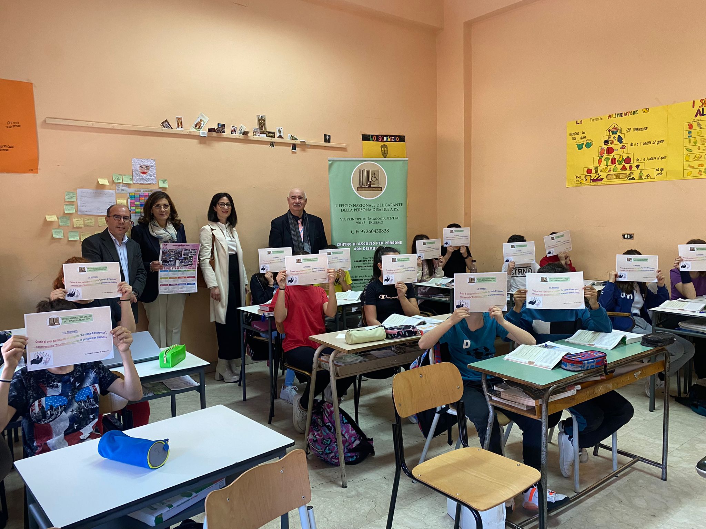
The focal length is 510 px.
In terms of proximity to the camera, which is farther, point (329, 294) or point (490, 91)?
point (490, 91)

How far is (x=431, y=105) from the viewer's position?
6.90m

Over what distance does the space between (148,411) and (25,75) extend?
10.2ft

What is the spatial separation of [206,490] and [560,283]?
78.7 inches

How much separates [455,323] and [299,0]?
4.51 m

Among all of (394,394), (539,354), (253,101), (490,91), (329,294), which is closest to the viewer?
(394,394)

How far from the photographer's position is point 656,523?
7.84ft

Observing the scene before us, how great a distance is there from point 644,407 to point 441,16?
5296 mm

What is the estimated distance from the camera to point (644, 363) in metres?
2.74

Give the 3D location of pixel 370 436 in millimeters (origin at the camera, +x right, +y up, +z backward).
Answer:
(120, -1159, -3434)

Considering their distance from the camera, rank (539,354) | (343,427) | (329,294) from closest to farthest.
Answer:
(539,354) → (343,427) → (329,294)

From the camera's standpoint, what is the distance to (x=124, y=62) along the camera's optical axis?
181 inches

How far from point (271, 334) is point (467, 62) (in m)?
4.68

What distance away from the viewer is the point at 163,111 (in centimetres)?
482

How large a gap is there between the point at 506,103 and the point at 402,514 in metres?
5.18

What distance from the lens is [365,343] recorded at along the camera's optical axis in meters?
2.89

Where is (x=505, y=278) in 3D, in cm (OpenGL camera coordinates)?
(82, -8, -274)

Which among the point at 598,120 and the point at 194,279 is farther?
the point at 598,120

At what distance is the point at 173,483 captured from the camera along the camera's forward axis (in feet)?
4.88

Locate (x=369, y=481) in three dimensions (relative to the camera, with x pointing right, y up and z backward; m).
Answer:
(0.09, -1.21, -2.85)

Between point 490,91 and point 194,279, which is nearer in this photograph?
point 194,279

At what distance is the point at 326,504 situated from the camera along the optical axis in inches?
103

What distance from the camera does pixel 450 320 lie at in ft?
8.84
